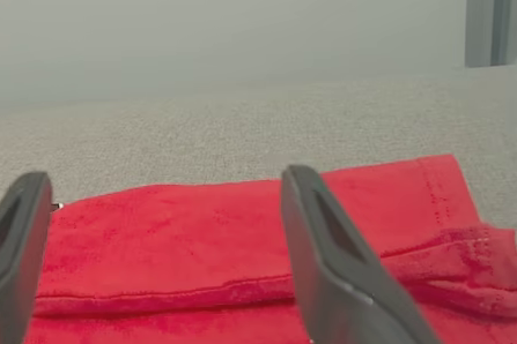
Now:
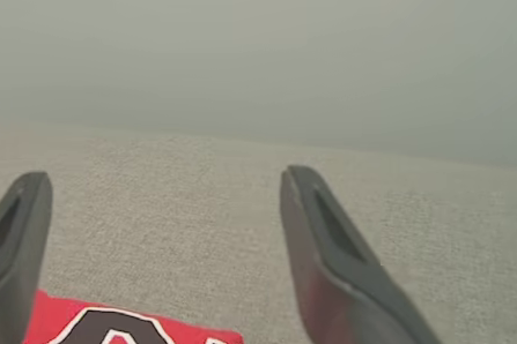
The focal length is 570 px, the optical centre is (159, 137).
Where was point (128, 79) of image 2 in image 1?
[5, 85]
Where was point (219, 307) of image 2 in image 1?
[67, 193]
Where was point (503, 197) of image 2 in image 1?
[266, 97]
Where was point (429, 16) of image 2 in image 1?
out of view
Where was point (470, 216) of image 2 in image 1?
[242, 111]
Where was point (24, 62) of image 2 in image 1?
out of view
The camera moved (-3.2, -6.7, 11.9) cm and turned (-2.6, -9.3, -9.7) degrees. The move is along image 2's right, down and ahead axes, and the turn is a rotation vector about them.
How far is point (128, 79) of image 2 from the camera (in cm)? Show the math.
Match in image 1: (5, 85)
Lens distortion: small
Without the rotation = (5, 85) rotated by (2.6, 9.3, 9.7) degrees = (113, 44)
Disparity in y = 44 - 79 = -35 px
Pixels from centre = 44 - 137 = -93 px
Depth = (focal length * move down - pixels from centre * move ahead) / disparity = (570 * (-6.7) - (-93) * 11.9) / (-35) = (-3819 - (-1106.7)) / (-35) = -2712.3 / (-35) = 77.5 cm
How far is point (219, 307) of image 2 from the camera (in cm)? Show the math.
Match in image 1: (67, 193)
Lens distortion: small
Without the rotation = (67, 193) rotated by (2.6, 9.3, 9.7) degrees = (154, 158)
Disparity in y = 158 - 307 = -149 px
Pixels from centre = 158 - 137 = 21 px
Depth = (focal length * move down - pixels from centre * move ahead) / disparity = (570 * (-6.7) - 21 * 11.9) / (-149) = (-3819 - 249.9) / (-149) = -4068.9 / (-149) = 27.3 cm
